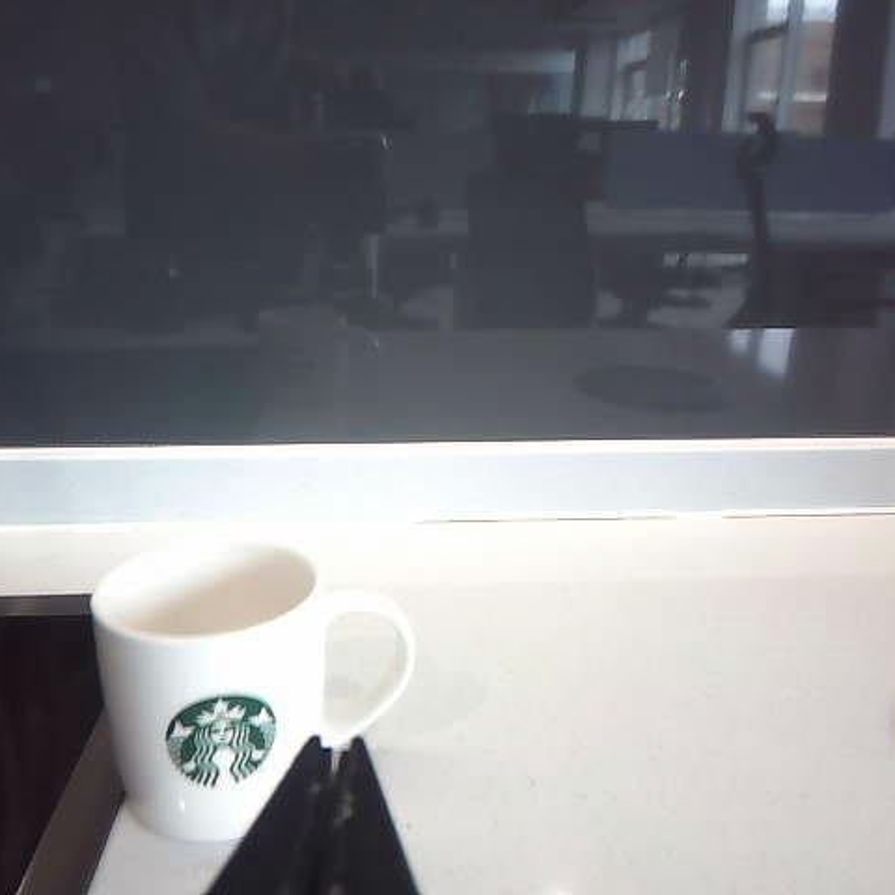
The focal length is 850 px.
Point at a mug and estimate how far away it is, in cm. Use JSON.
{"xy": [174, 698], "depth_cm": 29.6}
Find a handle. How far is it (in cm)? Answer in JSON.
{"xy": [340, 605], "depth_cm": 33.9}
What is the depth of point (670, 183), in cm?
55.8
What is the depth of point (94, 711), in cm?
38.7
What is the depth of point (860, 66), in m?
0.541
